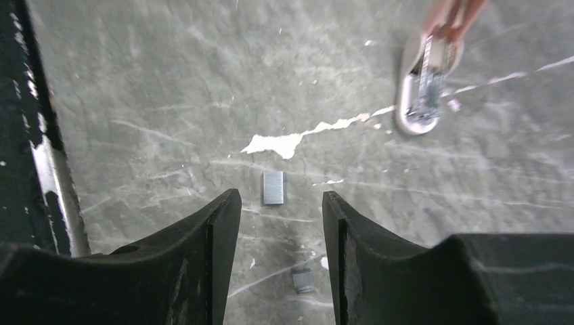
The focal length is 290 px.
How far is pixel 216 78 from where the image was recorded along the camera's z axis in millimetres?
190

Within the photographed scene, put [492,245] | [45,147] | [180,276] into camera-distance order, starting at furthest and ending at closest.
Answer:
[45,147] > [180,276] > [492,245]

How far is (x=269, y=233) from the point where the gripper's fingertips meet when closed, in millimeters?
46

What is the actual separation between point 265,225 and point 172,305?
0.119 metres

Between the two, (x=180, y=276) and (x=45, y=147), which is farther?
(x=45, y=147)

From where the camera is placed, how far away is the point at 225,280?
0.117 metres

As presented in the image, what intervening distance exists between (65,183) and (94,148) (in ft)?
0.086

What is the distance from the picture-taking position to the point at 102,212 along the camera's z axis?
6.91 inches

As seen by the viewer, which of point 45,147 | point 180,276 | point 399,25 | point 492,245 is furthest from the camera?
point 399,25

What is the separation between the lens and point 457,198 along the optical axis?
0.202m

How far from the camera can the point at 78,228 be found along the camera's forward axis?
17.3 cm

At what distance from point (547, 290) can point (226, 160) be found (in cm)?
17.1

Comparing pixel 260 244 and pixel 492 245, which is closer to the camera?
pixel 492 245

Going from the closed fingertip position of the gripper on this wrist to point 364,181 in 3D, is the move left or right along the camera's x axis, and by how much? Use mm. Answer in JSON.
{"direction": "right", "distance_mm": 54}

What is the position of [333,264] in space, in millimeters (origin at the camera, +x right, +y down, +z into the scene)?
(16, 39, 112)

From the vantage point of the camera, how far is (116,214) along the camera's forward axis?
176 mm

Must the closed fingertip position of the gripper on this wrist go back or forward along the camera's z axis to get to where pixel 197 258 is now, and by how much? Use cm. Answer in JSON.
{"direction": "back", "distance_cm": 6.4}

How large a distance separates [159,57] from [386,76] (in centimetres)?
15.2

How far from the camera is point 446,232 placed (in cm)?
19.9

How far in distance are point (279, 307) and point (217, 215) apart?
0.105 m

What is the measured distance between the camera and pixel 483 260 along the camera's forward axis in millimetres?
32

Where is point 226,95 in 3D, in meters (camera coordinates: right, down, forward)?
(-0.043, -0.042, 0.190)

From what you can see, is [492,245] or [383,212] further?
[383,212]

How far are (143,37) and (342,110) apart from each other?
0.452ft

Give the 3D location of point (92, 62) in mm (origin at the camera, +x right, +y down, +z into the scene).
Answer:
(-125, -62, 182)

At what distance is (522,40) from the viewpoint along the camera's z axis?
0.219m

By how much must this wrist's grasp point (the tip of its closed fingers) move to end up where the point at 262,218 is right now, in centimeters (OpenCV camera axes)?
(-1.3, 1.7, 3.7)
